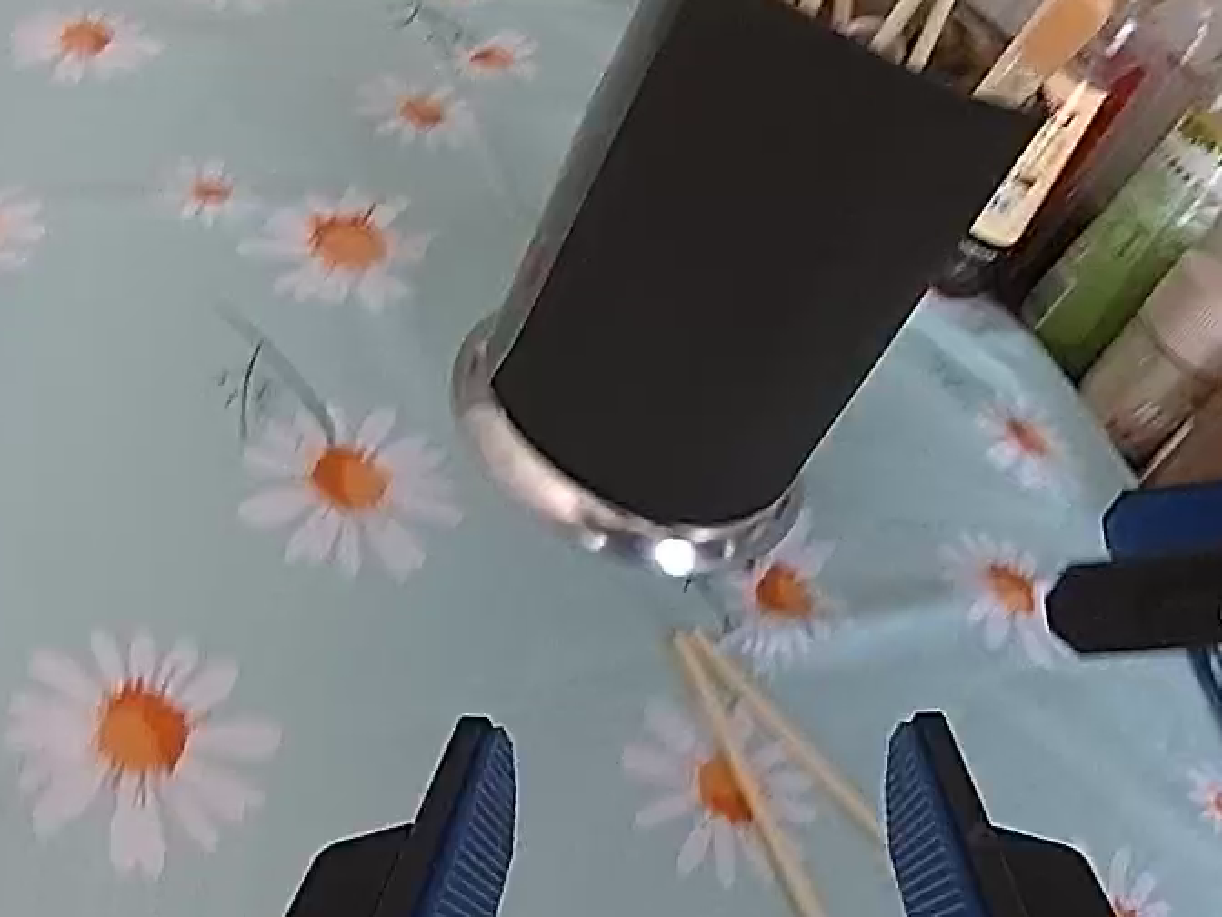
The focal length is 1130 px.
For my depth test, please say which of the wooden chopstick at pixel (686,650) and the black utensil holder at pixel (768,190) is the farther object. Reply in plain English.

Between the wooden chopstick at pixel (686,650) and the black utensil holder at pixel (768,190), the more distant from the lens is the wooden chopstick.

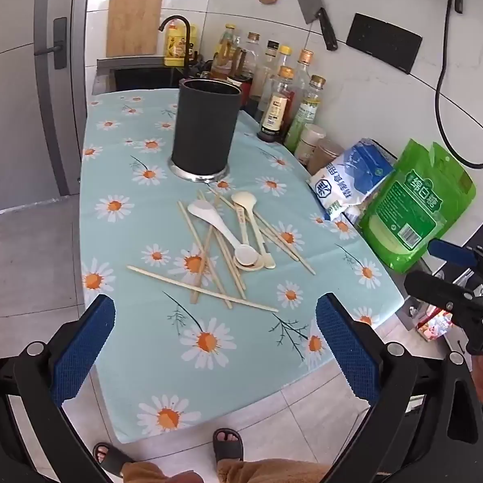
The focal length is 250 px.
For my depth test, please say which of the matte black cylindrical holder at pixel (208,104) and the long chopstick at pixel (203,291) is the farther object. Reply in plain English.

Between the matte black cylindrical holder at pixel (208,104) and the long chopstick at pixel (203,291), the more distant from the lens is the matte black cylindrical holder.

